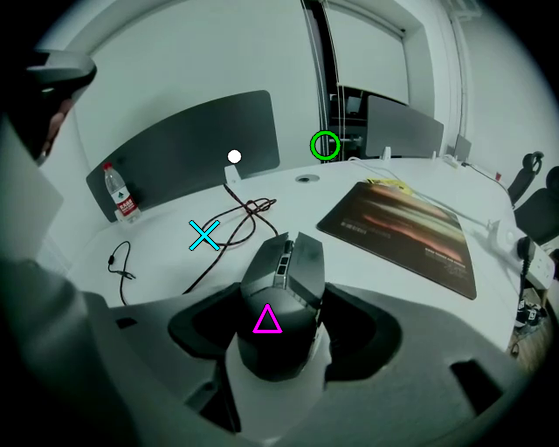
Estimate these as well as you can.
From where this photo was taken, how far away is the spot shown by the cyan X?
20.9 centimetres, roughly.
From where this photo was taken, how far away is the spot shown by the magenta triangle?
Depth: 8.0 centimetres.
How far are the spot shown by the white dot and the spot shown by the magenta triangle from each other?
40.5 centimetres or so.
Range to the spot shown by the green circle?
Estimated at 57.9 centimetres.
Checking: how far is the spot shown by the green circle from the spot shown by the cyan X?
Just about 64.8 centimetres.
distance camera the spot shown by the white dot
Roughly 36.2 centimetres from the viewpoint.
